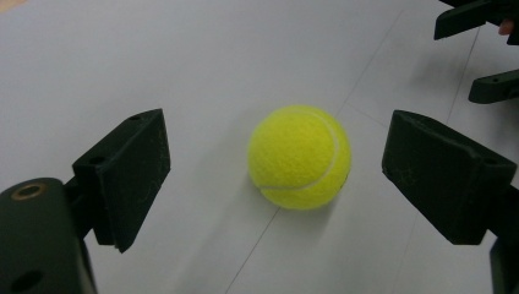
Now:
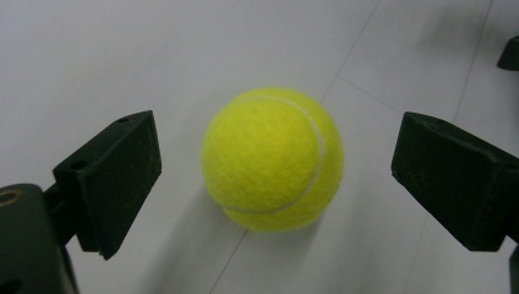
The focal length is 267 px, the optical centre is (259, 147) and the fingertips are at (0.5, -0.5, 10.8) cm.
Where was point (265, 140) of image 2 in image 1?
[298, 137]
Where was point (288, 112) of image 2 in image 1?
[314, 120]
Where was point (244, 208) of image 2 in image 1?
[281, 185]
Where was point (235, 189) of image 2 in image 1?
[276, 170]
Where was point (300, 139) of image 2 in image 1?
[322, 137]
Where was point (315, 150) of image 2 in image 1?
[331, 146]
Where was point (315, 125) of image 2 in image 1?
[332, 130]
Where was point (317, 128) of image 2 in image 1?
[333, 132]
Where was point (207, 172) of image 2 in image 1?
[255, 159]
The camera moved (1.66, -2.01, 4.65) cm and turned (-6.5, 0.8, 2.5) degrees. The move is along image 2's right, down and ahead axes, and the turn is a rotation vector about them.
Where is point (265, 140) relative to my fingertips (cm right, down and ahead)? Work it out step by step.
Same point in image 1: (298, 137)
Lens distortion: small
Without the rotation = (298, 137) rotated by (6.5, -0.8, -2.5) degrees = (293, 105)
Shift in y = 105 - 140 = -35 px
Pixels from centre = 105 - 147 = -42 px
Depth = (focal length * move down - pixels from centre * move ahead) / shift = (267 * (-2.01) - (-42) * 4.65) / (-35) = (-536.67 - (-195.3)) / (-35) = -341.37 / (-35) = 9.8 cm
Right of the camera = (x - centre x) * depth / focal length = (265 - 259) * 9.8 / 267 = 0.2 cm
Down from the camera = (y - centre y) * depth / focal length = (140 - 147) * 9.8 / 267 = -0.3 cm
Offset = (right, down, depth) - fingertips = (0.2, -0.3, 9.8) - (0.5, -0.5, 10.8) = (-0.3, 0.2, -1.0) cm
Between the fingers? yes
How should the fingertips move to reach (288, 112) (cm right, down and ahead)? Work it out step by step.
Same point in image 1: (314, 120)
Lens distortion: small
Without the rotation = (314, 120) rotated by (6.5, -0.8, -2.5) degrees = (309, 87)
Shift in y = 87 - 112 = -25 px
Pixels from centre = 87 - 147 = -60 px
Depth = (focal length * move down - pixels from centre * move ahead) / shift = (267 * (-2.01) - (-60) * 4.65) / (-25) = (-536.67 - (-279)) / (-25) = -257.67 / (-25) = 10.3 cm
Right of the camera = (x - centre x) * depth / focal length = (288 - 259) * 10.3 / 267 = 1.1 cm
Down from the camera = (y - centre y) * depth / focal length = (112 - 147) * 10.3 / 267 = -1.4 cm
Offset = (right, down, depth) - fingertips = (1.1, -1.4, 10.3) - (0.5, -0.5, 10.8) = (0.6, -0.9, -0.5) cm
Between the fingers? yes
